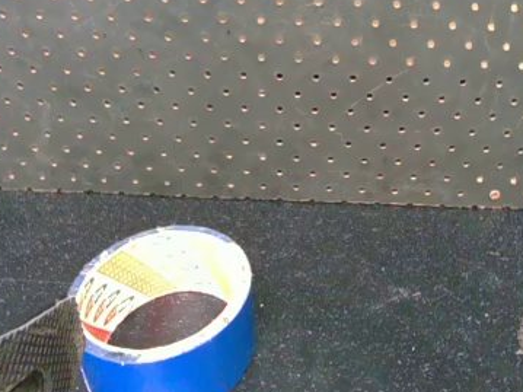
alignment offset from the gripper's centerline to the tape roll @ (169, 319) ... Left by 8.0 cm, down by 14.4 cm.
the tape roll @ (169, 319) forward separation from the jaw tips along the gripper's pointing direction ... 12.5 cm.
